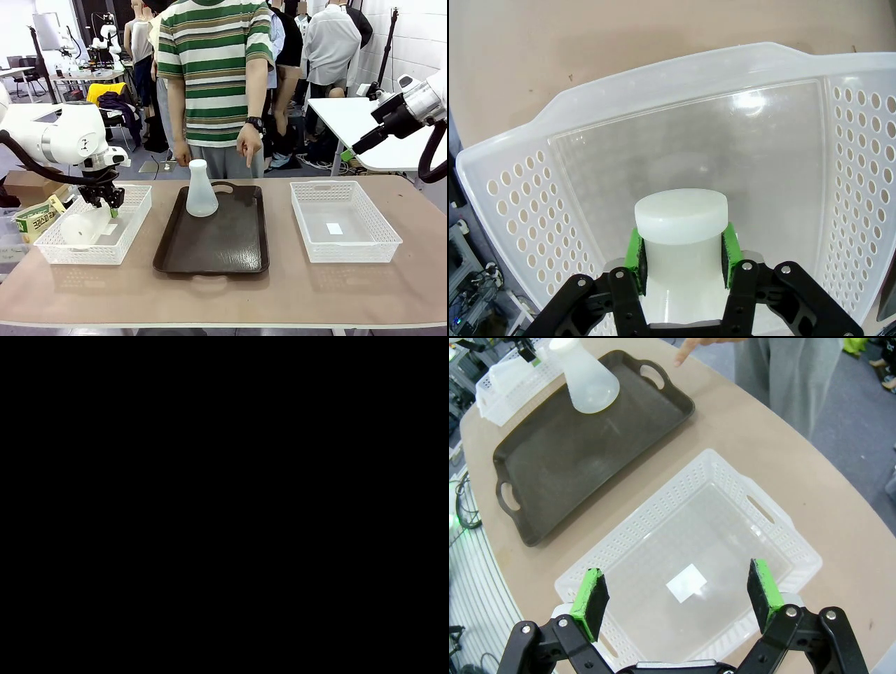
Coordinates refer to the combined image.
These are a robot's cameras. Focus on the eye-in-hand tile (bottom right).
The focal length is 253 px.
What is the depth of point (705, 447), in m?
0.419
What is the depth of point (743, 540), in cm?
36.7
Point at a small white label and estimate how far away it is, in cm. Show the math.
Position in the image: (686, 583)
Opposite edges: (674, 595), (700, 573)
Size in pixels = √((700 - 674)² + (595 - 573)²) = 34 px
Physical size ≈ 5.1 cm
Distance from the camera = focal length × physical size / size in pixels = 253 × 5.1 / 34 = 37.9 cm
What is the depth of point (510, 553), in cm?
42.8
